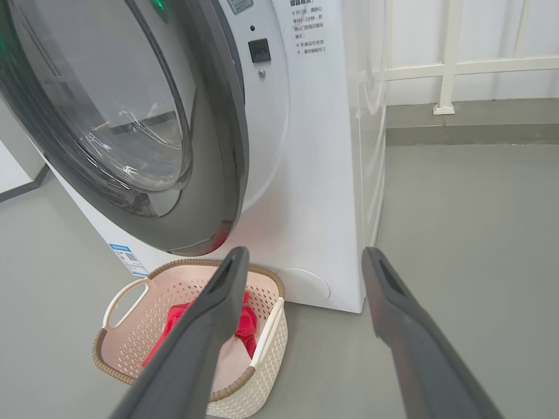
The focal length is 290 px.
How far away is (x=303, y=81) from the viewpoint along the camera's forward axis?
0.32 meters

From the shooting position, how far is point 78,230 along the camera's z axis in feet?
3.65

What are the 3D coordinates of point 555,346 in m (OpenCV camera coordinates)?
(0.469, 0.231, 0.428)

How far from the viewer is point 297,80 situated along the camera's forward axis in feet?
1.05

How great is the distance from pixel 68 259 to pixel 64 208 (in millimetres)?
467

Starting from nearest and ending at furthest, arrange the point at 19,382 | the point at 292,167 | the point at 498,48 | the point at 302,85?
the point at 302,85 < the point at 292,167 < the point at 19,382 < the point at 498,48

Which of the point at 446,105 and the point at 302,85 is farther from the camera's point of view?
the point at 446,105

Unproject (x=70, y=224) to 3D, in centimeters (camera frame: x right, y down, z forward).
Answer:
(-83.6, 6.3, 116.8)

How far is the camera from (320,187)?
39.1 cm

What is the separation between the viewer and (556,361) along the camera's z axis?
1.340 ft

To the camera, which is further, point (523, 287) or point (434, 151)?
point (434, 151)

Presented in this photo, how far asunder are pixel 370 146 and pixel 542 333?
1.475 feet

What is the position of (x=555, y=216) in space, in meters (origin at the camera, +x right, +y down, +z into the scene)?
(0.690, 0.016, 0.663)

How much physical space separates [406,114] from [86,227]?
1.34 m

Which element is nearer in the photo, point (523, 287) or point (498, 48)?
point (523, 287)

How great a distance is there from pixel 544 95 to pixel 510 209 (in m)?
0.73

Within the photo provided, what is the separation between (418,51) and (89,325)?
4.638 ft

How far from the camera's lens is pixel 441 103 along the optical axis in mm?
1117

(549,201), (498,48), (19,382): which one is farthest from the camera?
(498,48)

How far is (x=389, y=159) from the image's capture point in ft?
3.48

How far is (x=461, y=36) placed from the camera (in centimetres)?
103.9

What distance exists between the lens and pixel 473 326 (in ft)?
1.61

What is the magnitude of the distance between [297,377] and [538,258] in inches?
22.81
